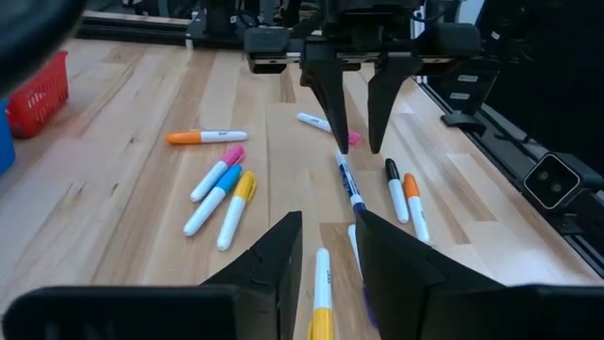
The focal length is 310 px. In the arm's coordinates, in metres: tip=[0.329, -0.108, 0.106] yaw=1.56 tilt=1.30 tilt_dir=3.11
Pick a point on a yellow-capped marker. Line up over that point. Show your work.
Yellow-capped marker: pixel (323, 297)
Spot straight below the gripper: below the picture
Offset right in the picture ~ 0.011 m
Offset up in the picture ~ 0.038 m
Picture right, in the arm's axes = (cos(yaw), sin(yaw)) = (cos(1.56), sin(1.56)) = (0.011, 1.000)
Picture up, in the arm's axes = (-sin(yaw), cos(yaw)) = (-1.000, 0.011)
Move = offset right * picture right + offset up * picture up = 0.011 * (0.011, 1.000) + 0.038 * (-1.000, 0.011) = (-0.038, 0.011) m
Target = tip + move = (0.329, -0.108) + (-0.038, 0.011) = (0.291, -0.097) m
Length of the move = sqrt((-0.038)**2 + 0.011**2) = 0.040 m
Lined up before moving (within 0.02 m)? 0.040 >= 0.02, so no
